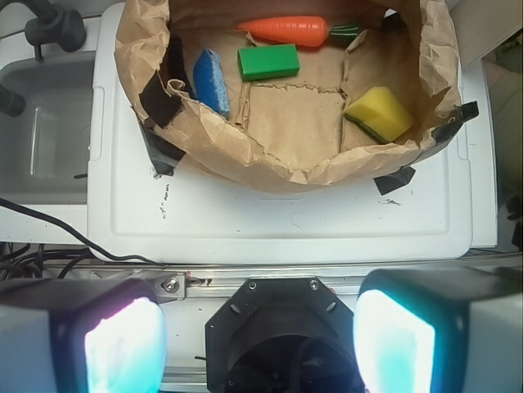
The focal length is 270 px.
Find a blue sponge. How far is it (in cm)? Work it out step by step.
Pixel: (212, 80)
Opposite edges: (194, 86), (223, 81)
Size in pixels = √((223 − 194)² + (86 − 81)²) = 29 px
Physical size ≈ 3.0 cm
Distance from the camera = focal length × physical size / size in pixels = 270 × 3.0 / 29 = 27.9 cm
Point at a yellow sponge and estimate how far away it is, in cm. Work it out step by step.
Pixel: (378, 113)
Opposite edges: (361, 96), (396, 139)
Size in pixels = √((396 − 361)² + (139 − 96)²) = 55 px
Physical size ≈ 5.4 cm
Distance from the camera = focal length × physical size / size in pixels = 270 × 5.4 / 55 = 26.5 cm
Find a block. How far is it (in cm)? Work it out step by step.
Pixel: (268, 61)
Opposite edges: (239, 66), (298, 58)
Size in pixels = √((298 − 239)² + (66 − 58)²) = 60 px
Physical size ≈ 6.2 cm
Distance from the camera = focal length × physical size / size in pixels = 270 × 6.2 / 60 = 27.9 cm
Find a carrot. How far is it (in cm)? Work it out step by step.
Pixel: (287, 30)
Opposite edges: (248, 31), (358, 31)
Size in pixels = 358 − 248 = 110 px
Physical size ≈ 11.3 cm
Distance from the camera = focal length × physical size / size in pixels = 270 × 11.3 / 110 = 27.7 cm
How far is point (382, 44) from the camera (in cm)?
27.7
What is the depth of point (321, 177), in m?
0.15
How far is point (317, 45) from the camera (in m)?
0.28
